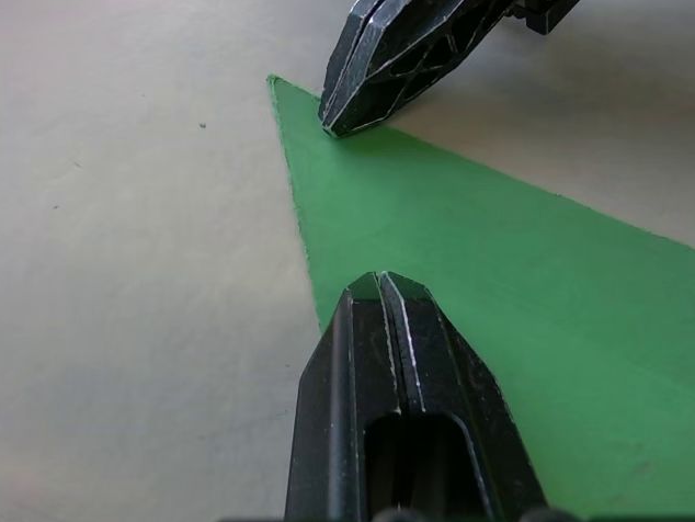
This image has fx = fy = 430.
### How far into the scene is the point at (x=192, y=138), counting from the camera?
12.1 centimeters

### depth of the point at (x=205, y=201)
11.1 centimeters

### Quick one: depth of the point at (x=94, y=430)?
8.5 centimeters

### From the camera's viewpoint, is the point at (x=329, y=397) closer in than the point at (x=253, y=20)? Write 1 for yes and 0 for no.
1

